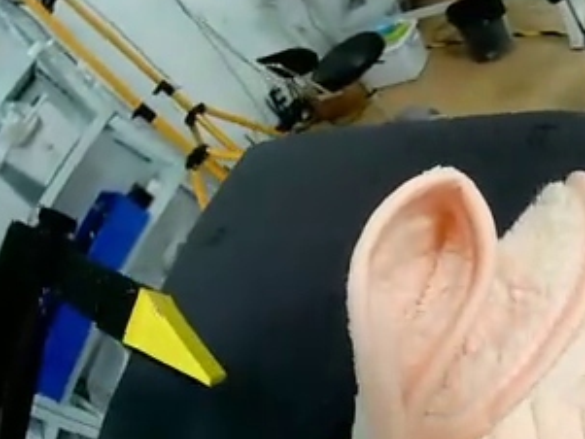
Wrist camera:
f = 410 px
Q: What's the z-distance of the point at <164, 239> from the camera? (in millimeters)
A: approximately 1642 millimeters
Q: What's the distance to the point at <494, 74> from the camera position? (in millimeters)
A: approximately 1479 millimeters
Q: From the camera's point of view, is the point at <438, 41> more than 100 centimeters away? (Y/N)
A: Y
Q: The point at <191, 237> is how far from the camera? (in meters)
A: approximately 0.529 meters
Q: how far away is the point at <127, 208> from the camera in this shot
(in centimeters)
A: approximately 141.0 centimeters
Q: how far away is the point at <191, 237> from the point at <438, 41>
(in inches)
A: approximately 72.7 inches
